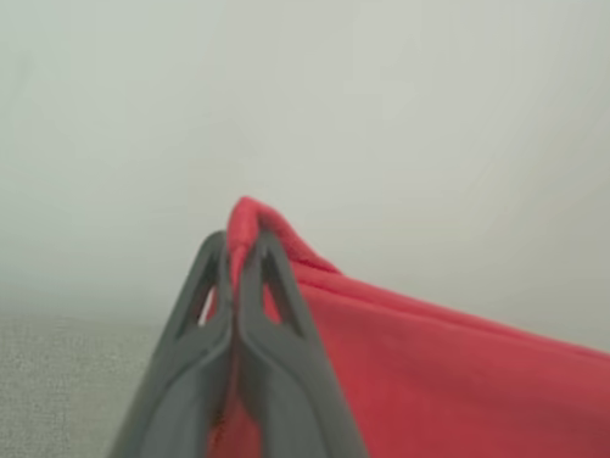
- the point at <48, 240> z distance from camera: 53.0 centimetres
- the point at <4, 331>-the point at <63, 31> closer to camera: The point at <4, 331>
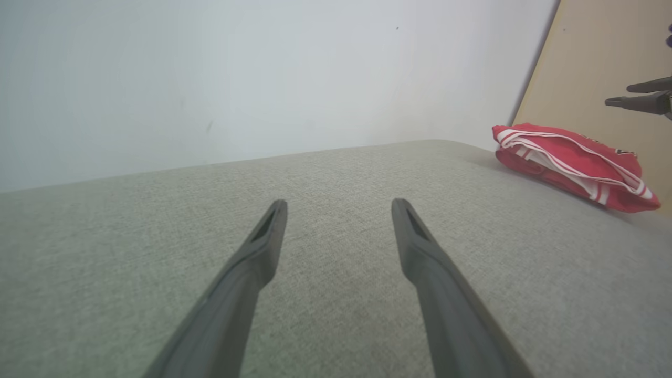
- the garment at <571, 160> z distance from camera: 26.4 centimetres
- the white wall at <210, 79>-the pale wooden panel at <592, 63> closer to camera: The white wall
